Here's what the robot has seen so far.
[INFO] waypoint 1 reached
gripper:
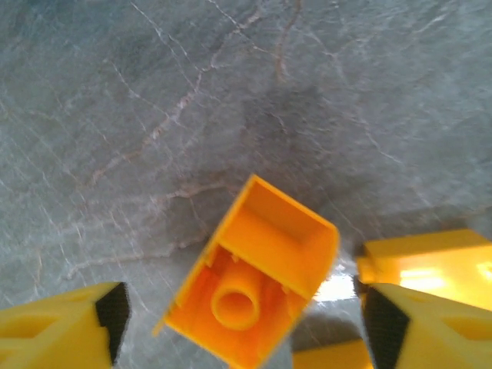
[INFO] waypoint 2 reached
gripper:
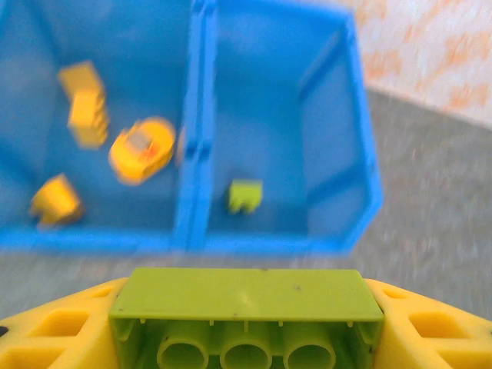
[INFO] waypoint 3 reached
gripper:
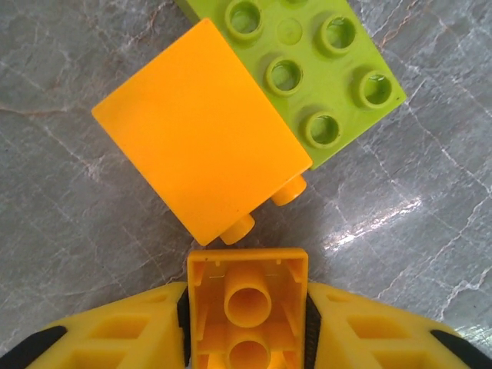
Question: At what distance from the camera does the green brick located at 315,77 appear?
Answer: 7.5 cm

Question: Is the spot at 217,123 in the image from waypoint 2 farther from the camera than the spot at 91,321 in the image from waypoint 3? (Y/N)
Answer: Y

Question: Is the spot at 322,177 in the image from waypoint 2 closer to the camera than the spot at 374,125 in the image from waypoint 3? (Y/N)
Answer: N

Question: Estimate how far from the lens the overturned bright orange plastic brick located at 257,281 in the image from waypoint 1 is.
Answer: 9.2 cm

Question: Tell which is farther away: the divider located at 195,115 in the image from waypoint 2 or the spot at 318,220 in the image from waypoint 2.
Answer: the spot at 318,220 in the image from waypoint 2

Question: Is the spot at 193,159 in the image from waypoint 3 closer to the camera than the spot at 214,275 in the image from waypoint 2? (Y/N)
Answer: Y

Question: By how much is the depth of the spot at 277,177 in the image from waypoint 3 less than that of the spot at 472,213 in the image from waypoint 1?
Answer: 4.4 cm

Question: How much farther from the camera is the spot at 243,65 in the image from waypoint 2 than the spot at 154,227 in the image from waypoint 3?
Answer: 26.1 cm

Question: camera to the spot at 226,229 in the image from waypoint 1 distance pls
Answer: 8.7 cm

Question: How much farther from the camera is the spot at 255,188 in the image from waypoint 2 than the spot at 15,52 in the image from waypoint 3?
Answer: 21.8 cm

